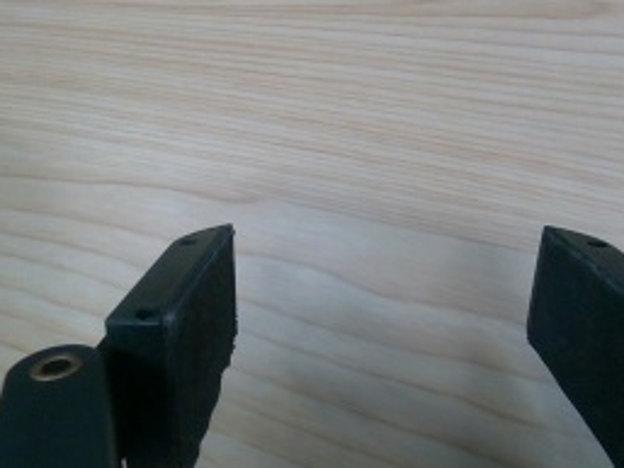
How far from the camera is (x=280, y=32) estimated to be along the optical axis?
17.7cm

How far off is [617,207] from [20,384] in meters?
0.132

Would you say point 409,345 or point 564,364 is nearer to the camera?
point 564,364

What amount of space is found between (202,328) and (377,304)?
0.178 ft

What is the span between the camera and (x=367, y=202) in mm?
139

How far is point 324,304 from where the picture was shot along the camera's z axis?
0.416ft

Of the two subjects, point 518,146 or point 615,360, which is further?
point 518,146

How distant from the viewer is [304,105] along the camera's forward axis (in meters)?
0.159

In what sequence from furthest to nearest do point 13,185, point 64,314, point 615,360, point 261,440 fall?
point 13,185 → point 64,314 → point 261,440 → point 615,360

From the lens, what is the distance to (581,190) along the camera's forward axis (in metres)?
0.133

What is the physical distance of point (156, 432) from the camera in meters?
0.072

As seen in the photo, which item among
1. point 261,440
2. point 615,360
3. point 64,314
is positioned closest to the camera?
point 615,360

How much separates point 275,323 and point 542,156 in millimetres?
83

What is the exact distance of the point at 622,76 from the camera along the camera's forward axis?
0.491ft

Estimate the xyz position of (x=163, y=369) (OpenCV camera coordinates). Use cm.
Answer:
(-1.9, 1.8, 7.0)

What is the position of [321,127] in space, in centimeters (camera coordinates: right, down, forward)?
(0.3, -3.1, 15.4)

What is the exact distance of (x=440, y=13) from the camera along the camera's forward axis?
0.565 feet

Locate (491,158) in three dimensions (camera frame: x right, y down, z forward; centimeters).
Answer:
(4.9, -2.0, 14.1)

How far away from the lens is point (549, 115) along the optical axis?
5.74 inches

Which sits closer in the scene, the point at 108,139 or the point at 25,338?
the point at 25,338

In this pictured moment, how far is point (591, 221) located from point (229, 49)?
12.2 centimetres

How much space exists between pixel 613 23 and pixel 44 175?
179mm
